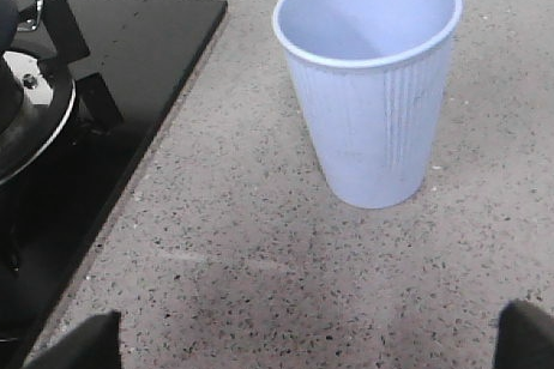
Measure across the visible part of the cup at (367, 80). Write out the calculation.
Real size ≈ 7.3 cm
Opposite edges: (287, 63), (441, 96)
Size in pixels = √((441 − 287)² + (96 − 63)²) = 157 px
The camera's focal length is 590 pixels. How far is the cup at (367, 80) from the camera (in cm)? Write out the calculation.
Distance from the camera = focal length × real size / size in pixels = 590 × 7.3 / 157 = 27.4 cm
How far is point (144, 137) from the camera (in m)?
0.37
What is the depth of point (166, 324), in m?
0.29
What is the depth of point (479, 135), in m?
0.35
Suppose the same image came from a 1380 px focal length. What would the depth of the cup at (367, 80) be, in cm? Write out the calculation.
Distance from the camera = focal length × real size / size in pixels = 1380 × 7.3 / 157 = 64.2 cm
